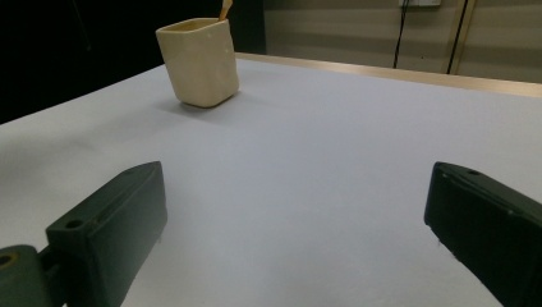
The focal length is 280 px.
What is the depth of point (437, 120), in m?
0.314
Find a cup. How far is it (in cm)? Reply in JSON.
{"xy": [194, 40], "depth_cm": 35.1}
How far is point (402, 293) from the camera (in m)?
0.167
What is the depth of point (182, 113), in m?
0.410
